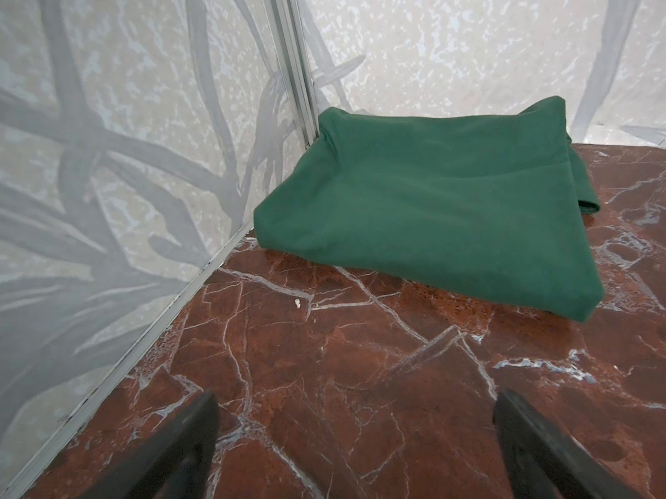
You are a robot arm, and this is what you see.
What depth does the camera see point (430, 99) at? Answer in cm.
39.4 centimetres

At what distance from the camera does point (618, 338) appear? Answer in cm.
16.5 centimetres

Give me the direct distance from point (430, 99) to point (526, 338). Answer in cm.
33.7 centimetres

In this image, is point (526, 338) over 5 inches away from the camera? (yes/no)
yes

